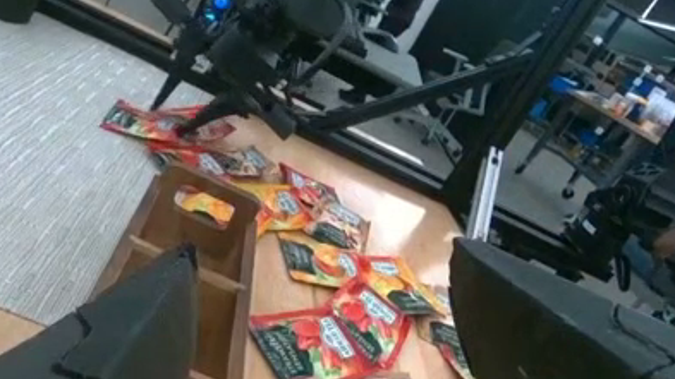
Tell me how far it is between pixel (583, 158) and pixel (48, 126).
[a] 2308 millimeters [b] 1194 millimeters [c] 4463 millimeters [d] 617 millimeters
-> c
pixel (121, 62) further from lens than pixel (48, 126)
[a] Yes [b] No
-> a
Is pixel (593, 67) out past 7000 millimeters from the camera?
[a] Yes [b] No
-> b
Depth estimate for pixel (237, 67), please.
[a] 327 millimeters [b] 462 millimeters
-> b
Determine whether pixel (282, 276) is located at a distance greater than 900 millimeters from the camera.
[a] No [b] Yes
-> a
